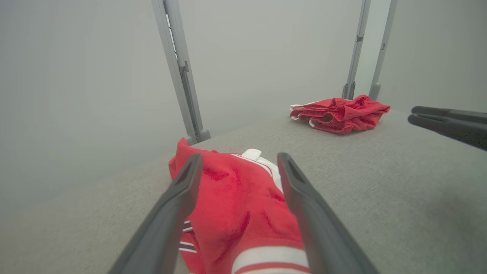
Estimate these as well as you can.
Along its longest axis, the red garment measures 172 mm.
Width-wise, the red garment comes in at 70 mm.
